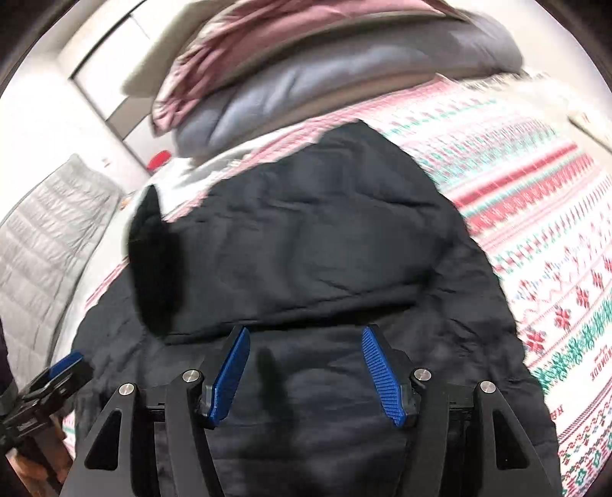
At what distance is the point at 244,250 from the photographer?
176mm

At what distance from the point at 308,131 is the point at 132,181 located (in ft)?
6.225

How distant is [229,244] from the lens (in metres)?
0.188

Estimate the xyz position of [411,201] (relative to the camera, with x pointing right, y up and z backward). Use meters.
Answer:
(0.069, 0.044, -0.142)

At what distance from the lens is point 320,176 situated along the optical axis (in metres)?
0.185

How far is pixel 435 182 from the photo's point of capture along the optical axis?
187mm

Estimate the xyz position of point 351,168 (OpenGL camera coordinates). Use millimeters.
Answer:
(35, 80, -175)

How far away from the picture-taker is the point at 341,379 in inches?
4.36

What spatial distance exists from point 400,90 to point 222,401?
1.790ft

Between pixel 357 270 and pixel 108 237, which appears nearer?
pixel 357 270

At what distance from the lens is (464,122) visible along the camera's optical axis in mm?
219

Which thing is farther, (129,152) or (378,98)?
(129,152)

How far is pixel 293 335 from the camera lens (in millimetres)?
139

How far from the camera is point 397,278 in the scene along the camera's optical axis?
121mm

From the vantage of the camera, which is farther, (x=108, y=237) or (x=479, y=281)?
(x=108, y=237)

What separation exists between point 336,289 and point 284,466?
0.105m

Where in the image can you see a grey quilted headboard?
[50, 245]

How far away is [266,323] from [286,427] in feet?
0.215
